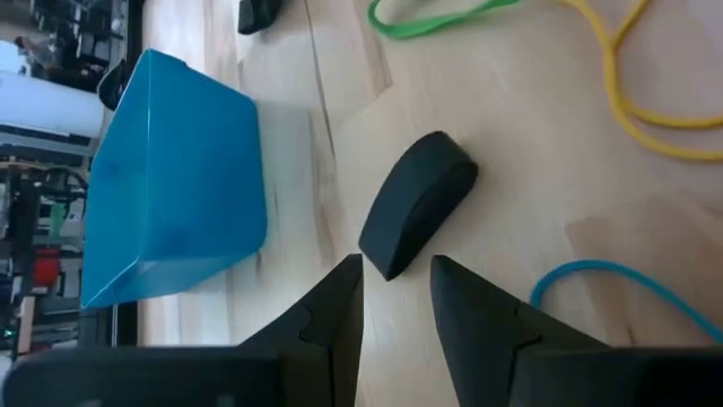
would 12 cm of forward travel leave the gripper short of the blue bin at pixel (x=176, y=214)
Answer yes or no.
No
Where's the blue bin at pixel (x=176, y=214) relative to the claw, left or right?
Left
